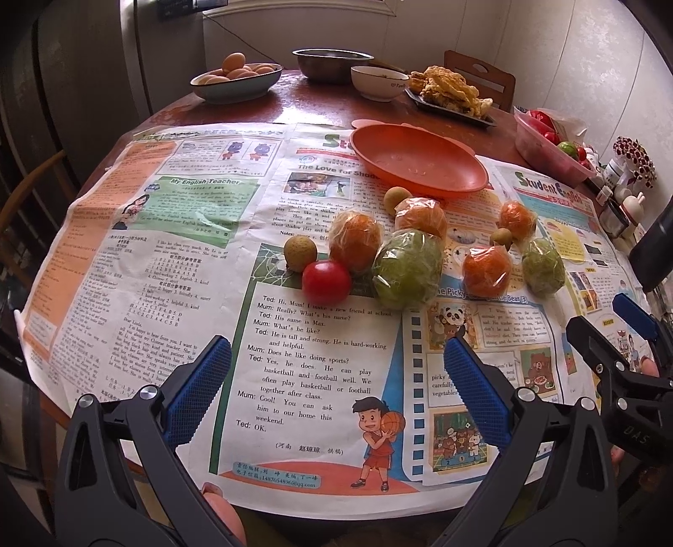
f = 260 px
Which object has the greater depth, the red tomato at [326, 280] or the spot at [173, 376]? Answer: The red tomato at [326, 280].
Compute the norm of the vector from the red tomato at [326, 280] to the empty orange plate at [417, 162]. In inches, please. Answer: ~8.2 inches.
how far away is the spot at [422, 78] from the camera in this shot
In inches, please. Answer: ~19.5 inches.
Report the depth value at the empty orange plate at [417, 162]. In inches, please. Answer: ~10.9 inches.
